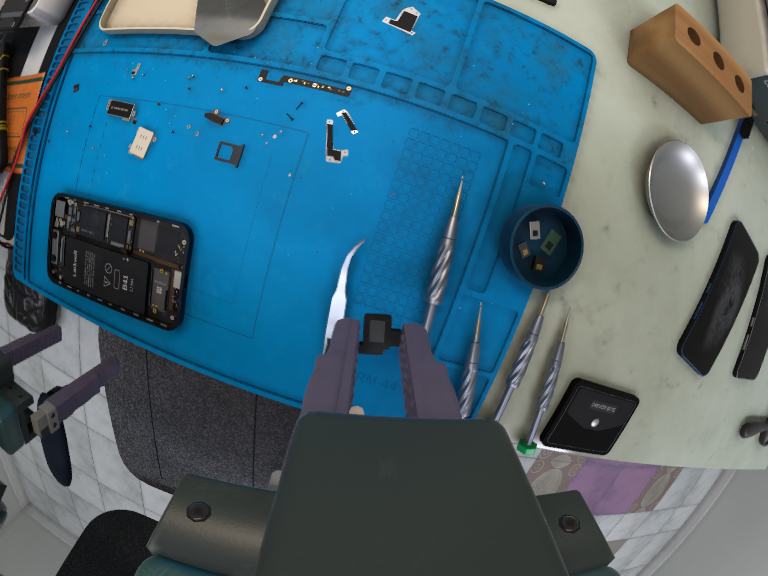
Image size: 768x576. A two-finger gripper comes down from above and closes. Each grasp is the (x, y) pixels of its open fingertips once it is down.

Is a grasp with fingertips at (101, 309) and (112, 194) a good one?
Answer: Yes

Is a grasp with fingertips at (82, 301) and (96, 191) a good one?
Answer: Yes

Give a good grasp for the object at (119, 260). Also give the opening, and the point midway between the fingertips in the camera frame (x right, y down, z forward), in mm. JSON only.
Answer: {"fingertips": [[105, 311], [116, 195]], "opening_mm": 90, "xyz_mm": [-204, -24, 202]}

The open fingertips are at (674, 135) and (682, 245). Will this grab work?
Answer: Yes

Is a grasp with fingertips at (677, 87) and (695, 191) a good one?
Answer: No

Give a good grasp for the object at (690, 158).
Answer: [[667, 134], [674, 246]]

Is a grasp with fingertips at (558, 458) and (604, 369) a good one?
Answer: Yes

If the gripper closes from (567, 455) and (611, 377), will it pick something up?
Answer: Yes

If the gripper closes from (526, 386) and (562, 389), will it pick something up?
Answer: Yes

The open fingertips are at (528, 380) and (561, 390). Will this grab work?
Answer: Yes

